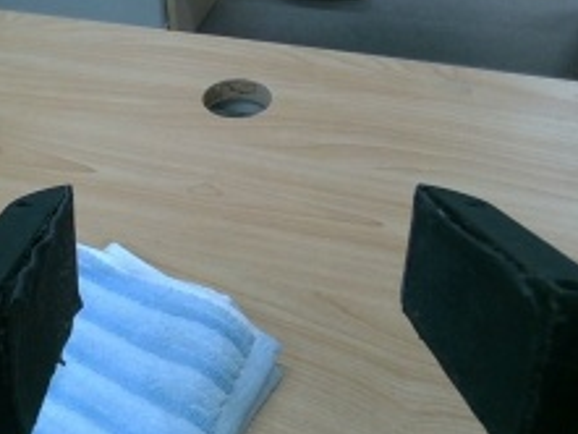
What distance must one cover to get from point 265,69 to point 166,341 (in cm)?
26.0

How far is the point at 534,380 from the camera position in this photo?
0.074 m

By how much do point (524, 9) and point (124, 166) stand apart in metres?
1.747

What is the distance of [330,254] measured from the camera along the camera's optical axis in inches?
12.05

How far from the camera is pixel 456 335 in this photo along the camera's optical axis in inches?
3.53

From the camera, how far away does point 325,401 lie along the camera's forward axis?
249 mm

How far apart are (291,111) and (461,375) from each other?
322mm

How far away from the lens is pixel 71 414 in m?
0.217

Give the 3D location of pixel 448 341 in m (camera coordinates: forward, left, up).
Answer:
(0.092, -0.023, -0.019)

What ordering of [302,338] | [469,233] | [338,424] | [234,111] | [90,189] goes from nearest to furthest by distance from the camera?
[469,233] → [338,424] → [302,338] → [90,189] → [234,111]

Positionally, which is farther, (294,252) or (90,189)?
(90,189)

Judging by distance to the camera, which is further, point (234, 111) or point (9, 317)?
point (234, 111)

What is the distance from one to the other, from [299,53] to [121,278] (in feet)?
0.865

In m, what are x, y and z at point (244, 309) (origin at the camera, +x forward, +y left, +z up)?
(0.277, 0.022, -0.045)

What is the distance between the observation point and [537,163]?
0.367 meters

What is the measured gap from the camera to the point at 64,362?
0.232 meters

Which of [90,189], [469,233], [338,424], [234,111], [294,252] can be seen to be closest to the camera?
[469,233]

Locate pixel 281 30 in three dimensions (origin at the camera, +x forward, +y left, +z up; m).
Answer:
(1.671, 0.026, 0.552)

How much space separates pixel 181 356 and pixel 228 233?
0.095 meters

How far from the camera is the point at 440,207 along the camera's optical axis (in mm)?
94

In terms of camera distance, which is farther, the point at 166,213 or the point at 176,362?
the point at 166,213

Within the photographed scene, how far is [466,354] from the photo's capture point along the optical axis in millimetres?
88

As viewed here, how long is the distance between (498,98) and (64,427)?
0.347 meters
